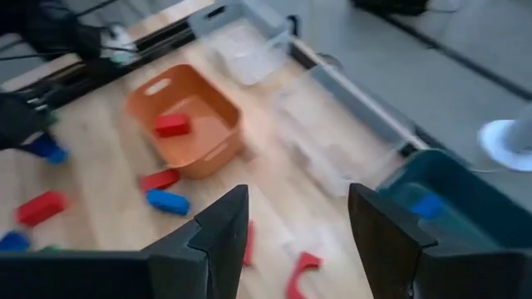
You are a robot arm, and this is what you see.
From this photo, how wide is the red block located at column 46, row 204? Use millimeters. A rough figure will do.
about 40 millimetres
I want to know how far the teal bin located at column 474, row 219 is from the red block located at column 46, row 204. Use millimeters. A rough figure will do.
about 659 millimetres
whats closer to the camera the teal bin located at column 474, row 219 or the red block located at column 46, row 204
the teal bin
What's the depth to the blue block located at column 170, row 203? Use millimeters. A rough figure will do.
about 416 millimetres
